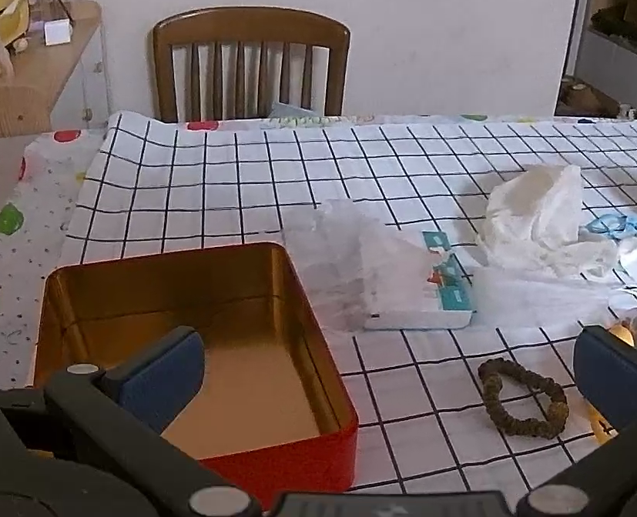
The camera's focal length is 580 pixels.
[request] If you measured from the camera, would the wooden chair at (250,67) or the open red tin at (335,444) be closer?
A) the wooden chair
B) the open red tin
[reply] B) the open red tin
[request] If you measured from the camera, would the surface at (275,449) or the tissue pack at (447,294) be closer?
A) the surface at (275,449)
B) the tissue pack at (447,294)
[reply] A) the surface at (275,449)
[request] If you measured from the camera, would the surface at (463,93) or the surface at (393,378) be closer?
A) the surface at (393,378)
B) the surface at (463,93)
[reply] A) the surface at (393,378)
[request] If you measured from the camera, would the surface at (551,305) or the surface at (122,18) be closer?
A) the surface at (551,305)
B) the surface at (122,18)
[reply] A) the surface at (551,305)
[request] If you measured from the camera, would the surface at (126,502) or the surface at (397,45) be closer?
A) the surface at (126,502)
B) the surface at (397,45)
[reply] A) the surface at (126,502)
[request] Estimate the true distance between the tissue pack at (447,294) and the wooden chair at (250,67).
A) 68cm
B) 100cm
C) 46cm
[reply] B) 100cm
